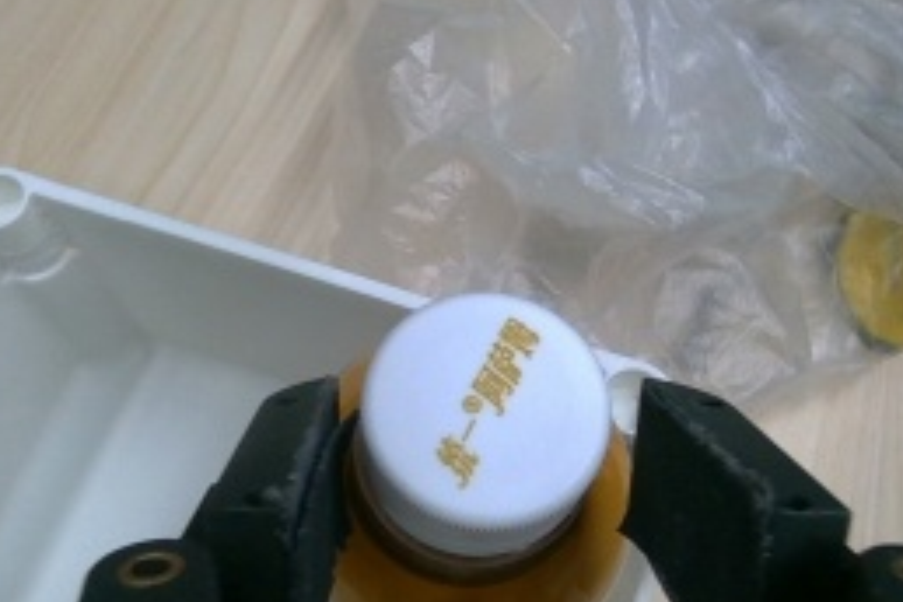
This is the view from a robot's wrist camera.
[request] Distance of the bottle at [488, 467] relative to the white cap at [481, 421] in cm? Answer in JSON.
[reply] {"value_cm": 0.5}
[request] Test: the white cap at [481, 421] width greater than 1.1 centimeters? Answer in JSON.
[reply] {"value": true}
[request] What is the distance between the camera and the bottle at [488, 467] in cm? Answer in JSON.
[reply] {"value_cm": 8.2}
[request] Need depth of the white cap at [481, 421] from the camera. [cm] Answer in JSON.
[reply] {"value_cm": 8.3}
